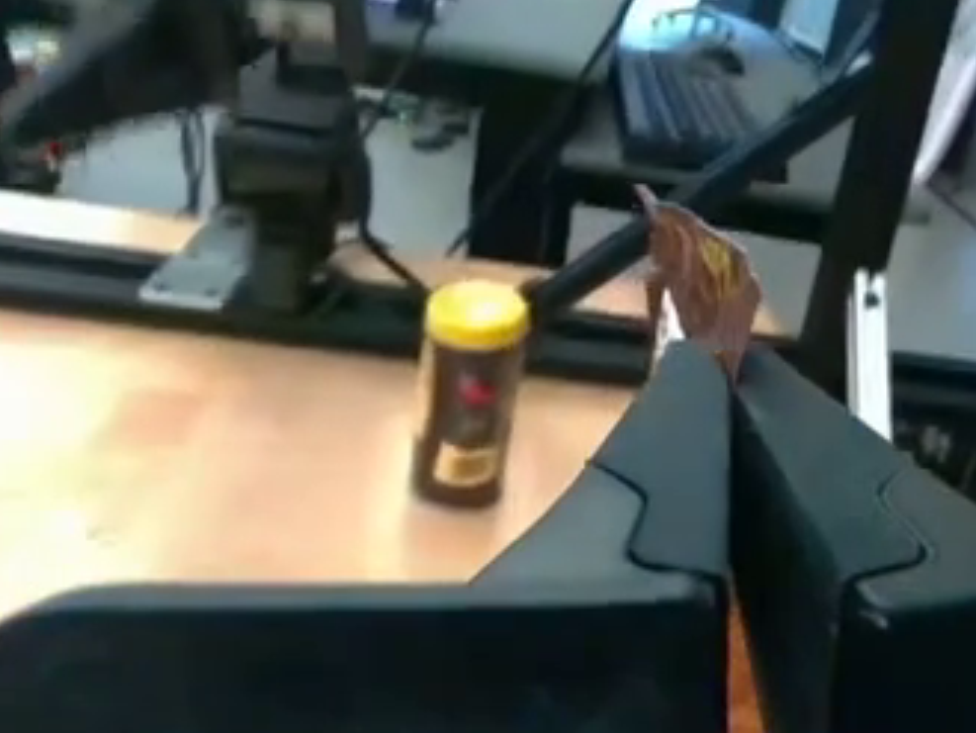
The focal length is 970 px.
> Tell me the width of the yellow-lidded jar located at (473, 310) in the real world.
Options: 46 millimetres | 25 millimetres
46 millimetres
